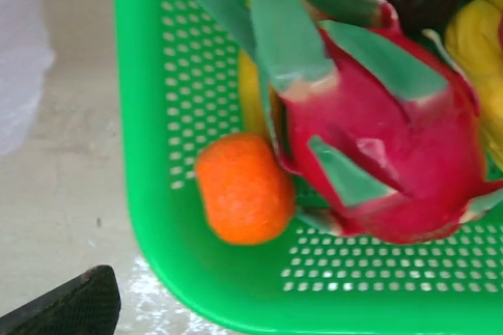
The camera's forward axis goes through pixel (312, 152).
Q: Where is the orange ball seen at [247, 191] located with respect to the camera? Answer as x, y, z in centimeters, with axes x right, y down, z forward.
A: (-3.1, 1.8, 19.1)
